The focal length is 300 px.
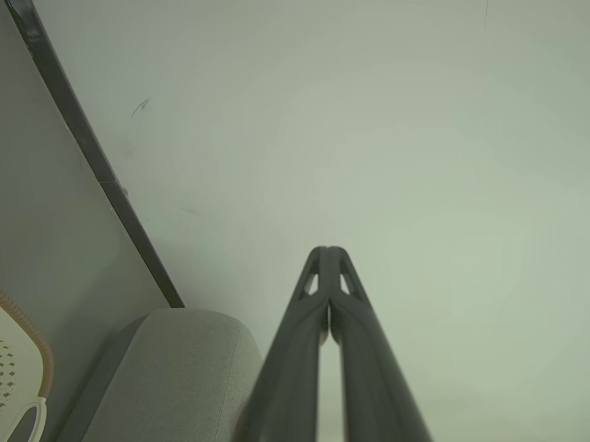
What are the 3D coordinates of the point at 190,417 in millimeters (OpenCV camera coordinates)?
(-200, 377, 571)

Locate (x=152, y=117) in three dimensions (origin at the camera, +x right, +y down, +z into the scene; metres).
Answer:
(-0.305, -0.222, 0.687)

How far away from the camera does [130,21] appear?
1.979ft

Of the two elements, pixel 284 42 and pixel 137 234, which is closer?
pixel 284 42

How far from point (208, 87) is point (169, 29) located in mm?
118

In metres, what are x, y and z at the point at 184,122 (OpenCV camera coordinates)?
(-0.239, -0.214, 0.689)

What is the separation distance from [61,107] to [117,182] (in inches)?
7.22

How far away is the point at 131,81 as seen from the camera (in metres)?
0.655

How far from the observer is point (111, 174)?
748mm

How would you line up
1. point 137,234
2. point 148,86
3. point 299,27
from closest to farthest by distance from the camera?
point 299,27 < point 148,86 < point 137,234

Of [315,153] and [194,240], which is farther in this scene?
[194,240]

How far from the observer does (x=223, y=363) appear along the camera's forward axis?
672 mm

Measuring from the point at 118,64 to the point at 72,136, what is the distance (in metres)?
0.202

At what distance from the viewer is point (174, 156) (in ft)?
2.376

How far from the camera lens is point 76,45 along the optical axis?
2.050 ft

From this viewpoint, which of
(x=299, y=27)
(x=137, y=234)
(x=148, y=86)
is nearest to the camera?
(x=299, y=27)

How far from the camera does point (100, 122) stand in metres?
0.694

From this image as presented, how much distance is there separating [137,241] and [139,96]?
1.179 feet

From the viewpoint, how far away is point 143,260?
0.853m

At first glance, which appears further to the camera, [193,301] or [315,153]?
[193,301]

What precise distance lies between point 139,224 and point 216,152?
0.951 feet

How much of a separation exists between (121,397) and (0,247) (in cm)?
34.5

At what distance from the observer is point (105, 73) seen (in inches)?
25.52
